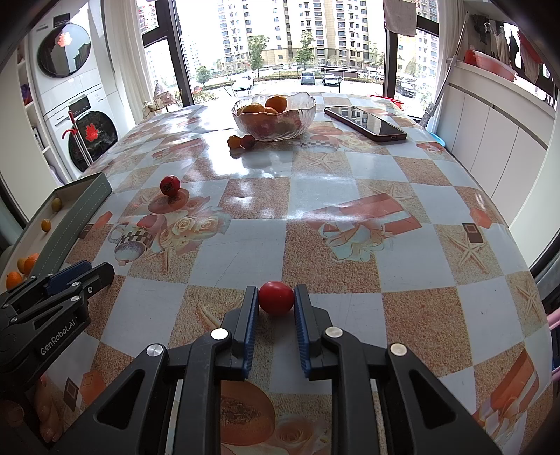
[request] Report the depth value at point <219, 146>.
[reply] ~291 millimeters
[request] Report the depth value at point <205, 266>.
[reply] ~152 millimeters
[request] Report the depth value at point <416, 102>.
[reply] ~1362 millimeters
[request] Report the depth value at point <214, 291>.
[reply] ~138 millimeters
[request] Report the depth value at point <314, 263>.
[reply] ~146 millimeters
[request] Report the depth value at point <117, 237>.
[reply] ~186 millimeters
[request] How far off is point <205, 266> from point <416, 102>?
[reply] ~2225 millimeters
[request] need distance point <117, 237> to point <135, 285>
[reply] ~81 millimeters
